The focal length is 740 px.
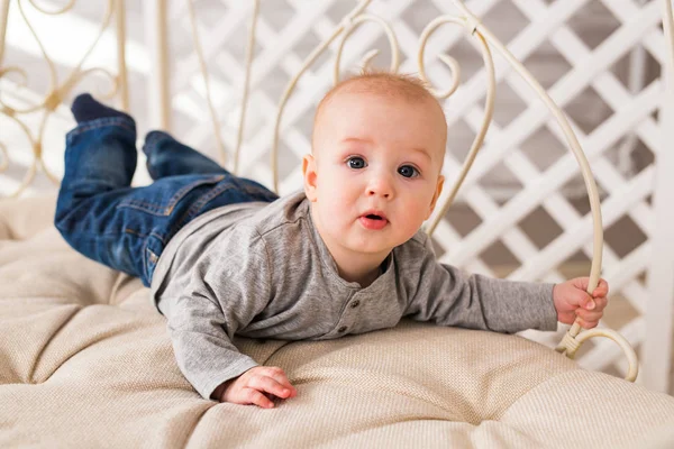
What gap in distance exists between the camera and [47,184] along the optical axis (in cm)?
249

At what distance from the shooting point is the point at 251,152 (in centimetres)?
194

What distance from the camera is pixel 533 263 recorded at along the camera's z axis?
163 centimetres

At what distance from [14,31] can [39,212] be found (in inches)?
42.1

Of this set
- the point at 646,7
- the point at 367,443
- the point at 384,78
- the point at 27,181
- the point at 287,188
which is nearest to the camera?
the point at 367,443

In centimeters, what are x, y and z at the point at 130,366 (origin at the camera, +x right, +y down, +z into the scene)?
(-23, 16, 83)

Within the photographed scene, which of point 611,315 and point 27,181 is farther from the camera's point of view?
point 611,315

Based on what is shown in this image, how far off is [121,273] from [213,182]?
0.75ft

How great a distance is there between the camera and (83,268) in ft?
4.00

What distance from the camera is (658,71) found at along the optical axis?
2148 mm

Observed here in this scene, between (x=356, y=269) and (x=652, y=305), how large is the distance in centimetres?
81

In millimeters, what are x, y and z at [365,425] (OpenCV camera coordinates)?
(28, 197, 726)

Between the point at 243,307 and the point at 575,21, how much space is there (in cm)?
162

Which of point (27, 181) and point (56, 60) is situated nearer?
point (27, 181)

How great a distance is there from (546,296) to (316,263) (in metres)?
0.32

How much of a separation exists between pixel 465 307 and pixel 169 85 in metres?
1.15

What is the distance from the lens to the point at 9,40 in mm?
2303

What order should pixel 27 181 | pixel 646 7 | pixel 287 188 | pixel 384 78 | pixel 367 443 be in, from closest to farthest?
pixel 367 443 < pixel 384 78 < pixel 646 7 < pixel 27 181 < pixel 287 188

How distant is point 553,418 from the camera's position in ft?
2.46

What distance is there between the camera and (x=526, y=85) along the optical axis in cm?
164

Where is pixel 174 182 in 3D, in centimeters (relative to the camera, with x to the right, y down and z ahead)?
(-26, -7, 120)

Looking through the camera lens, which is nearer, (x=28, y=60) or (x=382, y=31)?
(x=382, y=31)

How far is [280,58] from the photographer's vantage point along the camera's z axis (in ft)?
6.03
